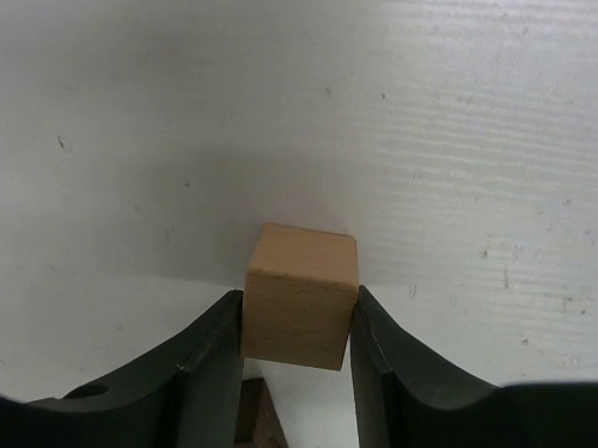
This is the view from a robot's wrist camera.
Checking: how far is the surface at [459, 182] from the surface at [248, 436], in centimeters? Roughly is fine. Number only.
10
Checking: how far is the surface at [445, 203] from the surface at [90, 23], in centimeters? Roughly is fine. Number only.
11
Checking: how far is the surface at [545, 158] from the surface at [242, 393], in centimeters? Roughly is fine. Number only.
13
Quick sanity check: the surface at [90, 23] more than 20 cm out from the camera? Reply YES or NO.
NO
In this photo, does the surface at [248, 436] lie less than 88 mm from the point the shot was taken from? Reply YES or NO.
NO
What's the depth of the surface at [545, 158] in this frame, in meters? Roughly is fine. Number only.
0.14
